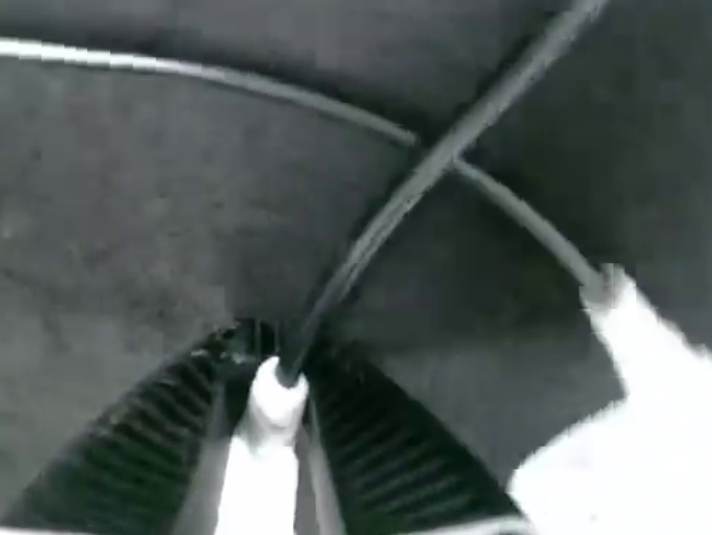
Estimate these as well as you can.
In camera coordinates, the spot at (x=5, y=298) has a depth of 4.3 in.
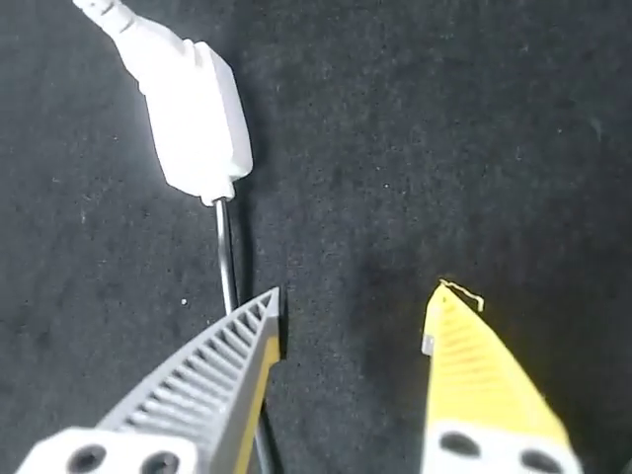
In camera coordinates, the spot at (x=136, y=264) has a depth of 6.9 in.
